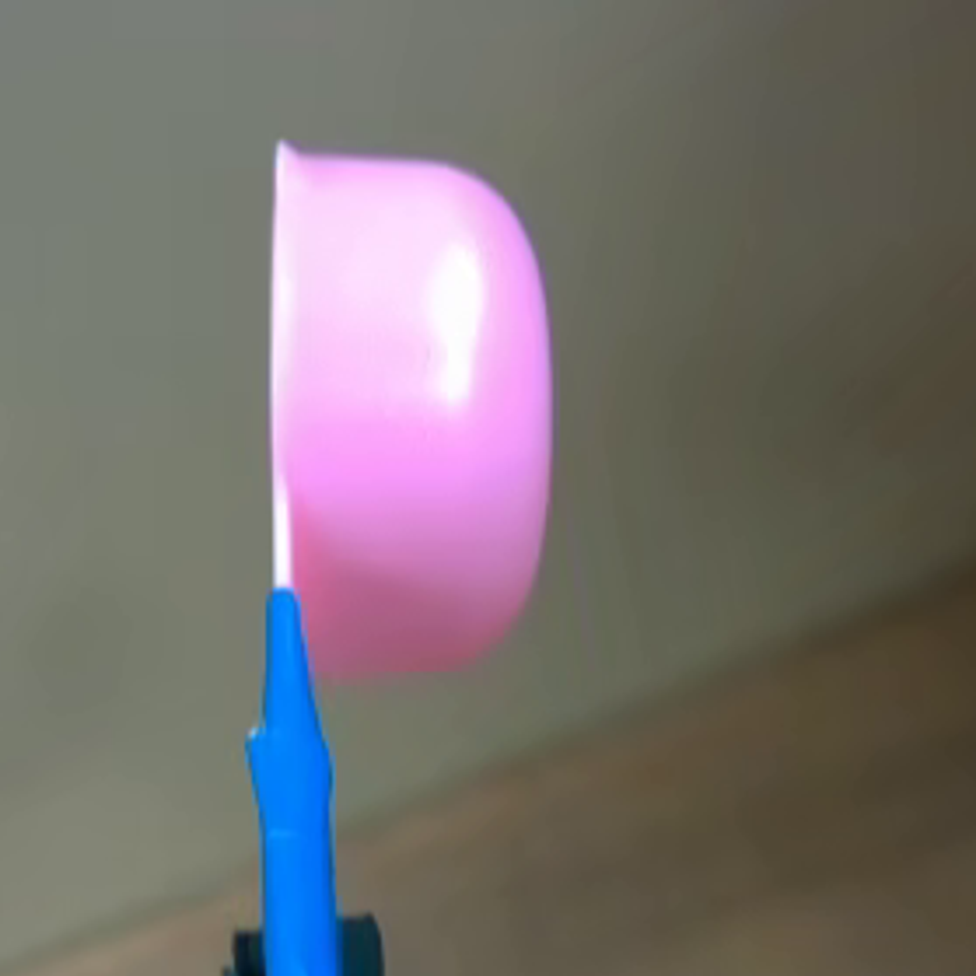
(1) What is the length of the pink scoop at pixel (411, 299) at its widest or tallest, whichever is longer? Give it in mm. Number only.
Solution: 66
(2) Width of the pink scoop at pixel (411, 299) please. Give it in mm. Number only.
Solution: 35
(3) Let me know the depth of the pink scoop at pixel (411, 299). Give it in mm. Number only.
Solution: 137
